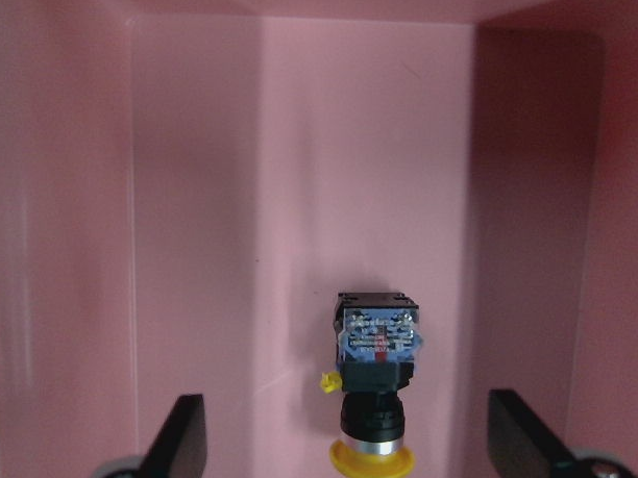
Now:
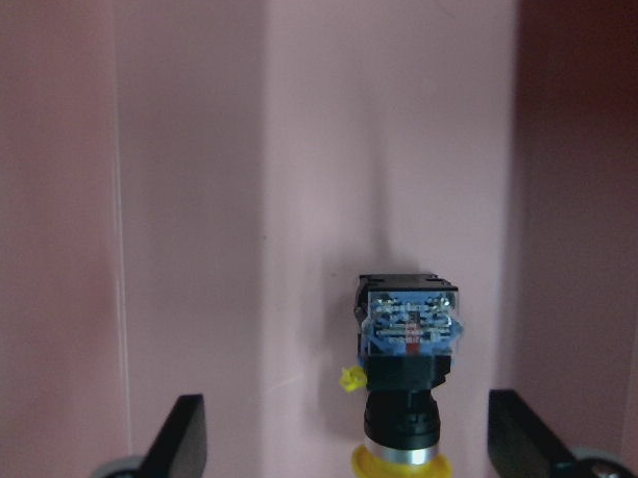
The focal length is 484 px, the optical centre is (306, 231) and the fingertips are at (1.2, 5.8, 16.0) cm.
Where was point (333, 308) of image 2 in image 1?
[315, 321]
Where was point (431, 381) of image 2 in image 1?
[396, 384]
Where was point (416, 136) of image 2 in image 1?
[387, 176]
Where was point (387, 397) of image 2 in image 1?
[359, 397]
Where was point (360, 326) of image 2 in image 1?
[337, 337]
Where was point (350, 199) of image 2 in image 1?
[331, 228]
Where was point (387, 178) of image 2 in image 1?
[362, 210]
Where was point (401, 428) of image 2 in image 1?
[371, 424]
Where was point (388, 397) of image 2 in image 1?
[360, 397]
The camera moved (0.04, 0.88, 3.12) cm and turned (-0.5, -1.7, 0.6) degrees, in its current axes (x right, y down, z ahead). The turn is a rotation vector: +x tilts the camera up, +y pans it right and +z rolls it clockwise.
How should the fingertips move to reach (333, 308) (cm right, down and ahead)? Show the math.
Match in image 1: (315, 321)
Lens distortion: small
With the camera's turn undone = (315, 321) rotated by (0.5, 1.7, -0.6) degrees = (330, 317)
Disparity in y = 317 − 308 = 9 px, too small to triangulate
Depth by eye ≈ 19.3 cm
Right of the camera = (x − centre x) × depth / focal length = (333 − 306) × 19.3 / 484 = 1.1 cm
Down from the camera = (y − centre y) × depth / focal length = (308 − 231) × 19.3 / 484 = 3.1 cm
Offset = (right, down, depth) − fingertips = (1.1, 3.1, 19.3) − (1.2, 5.8, 16.0) = (-0.1, -2.7, 3.3) cm
Between the fingers? no
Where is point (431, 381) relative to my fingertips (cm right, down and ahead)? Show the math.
Match in image 1: (396, 384)
Lens distortion: small
With the camera's turn undone = (396, 384) rotated by (0.5, 1.7, -0.6) degrees = (412, 379)
Disparity in x = 412 − 431 = -19 px
Pixels from centre = 412 − 306 = 106 px
Depth = (focal length × move right − pixels from centre × move ahead) / disparity = (484 × 0.04 − 106 × 3.12) / (-19) = (19.36 − 330.72) / (-19) = -311.36 / (-19) = 16.4 cm
Right of the camera = (x − centre x) × depth / focal length = (431 − 306) × 16.4 / 484 = 4.2 cm
Down from the camera = (y − centre y) × depth / focal length = (381 − 231) × 16.4 / 484 = 5.1 cm
Offset = (right, down, depth) − fingertips = (4.2, 5.1, 16.4) − (1.2, 5.8, 16.0) = (3.0, -0.7, 0.4) cm
Between the fingers? maybe
